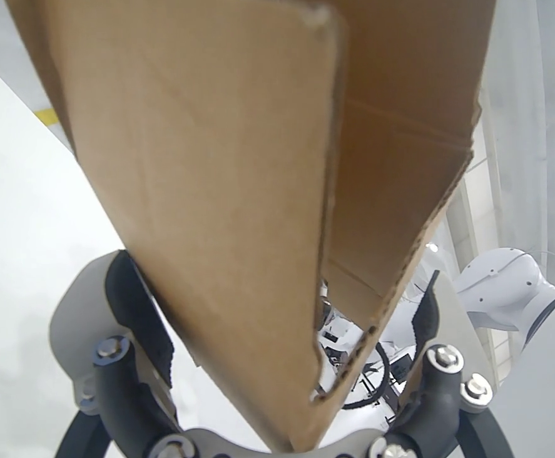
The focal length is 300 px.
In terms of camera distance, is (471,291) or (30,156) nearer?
(30,156)

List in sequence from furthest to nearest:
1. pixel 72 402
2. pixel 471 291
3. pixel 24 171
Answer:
pixel 471 291 → pixel 24 171 → pixel 72 402

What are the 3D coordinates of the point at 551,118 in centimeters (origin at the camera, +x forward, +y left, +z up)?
(366.5, -348.9, 143.0)

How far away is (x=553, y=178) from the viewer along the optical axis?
3981mm

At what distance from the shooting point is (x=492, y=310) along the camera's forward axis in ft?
1.493

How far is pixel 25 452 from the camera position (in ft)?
0.576

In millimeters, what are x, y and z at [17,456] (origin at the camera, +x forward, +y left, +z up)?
(170, 169, -145)

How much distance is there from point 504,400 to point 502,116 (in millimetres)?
5095

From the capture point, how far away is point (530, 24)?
333.5 cm

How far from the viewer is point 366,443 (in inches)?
2.21

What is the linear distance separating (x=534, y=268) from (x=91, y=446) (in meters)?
0.558

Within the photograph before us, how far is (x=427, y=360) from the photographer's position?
78 mm

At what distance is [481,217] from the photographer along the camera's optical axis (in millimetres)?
5330

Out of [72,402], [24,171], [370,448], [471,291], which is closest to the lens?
[370,448]

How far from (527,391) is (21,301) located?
0.536 metres

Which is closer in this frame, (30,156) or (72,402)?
(72,402)

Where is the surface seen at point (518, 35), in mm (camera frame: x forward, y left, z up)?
(3487, -2868, 2329)

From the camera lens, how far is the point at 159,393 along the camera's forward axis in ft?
0.260

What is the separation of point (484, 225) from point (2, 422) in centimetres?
657.9

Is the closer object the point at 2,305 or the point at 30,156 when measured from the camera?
the point at 2,305

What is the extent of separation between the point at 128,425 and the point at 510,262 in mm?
552

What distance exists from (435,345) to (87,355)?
0.097 meters

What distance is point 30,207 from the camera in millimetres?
332
